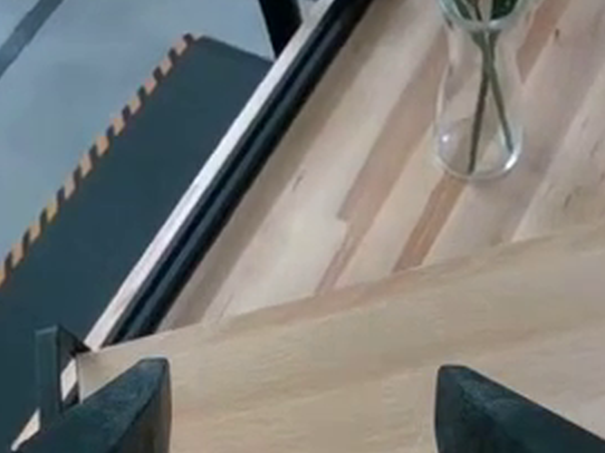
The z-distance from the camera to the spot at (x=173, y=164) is 165.7 centimeters.
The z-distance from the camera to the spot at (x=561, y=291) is 31.6 centimeters.
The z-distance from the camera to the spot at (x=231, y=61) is 177.0 centimeters.
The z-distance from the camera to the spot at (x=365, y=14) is 60.9 centimeters.
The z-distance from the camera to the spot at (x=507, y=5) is 41.2 centimeters.
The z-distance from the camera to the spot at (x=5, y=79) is 191.6 centimeters.
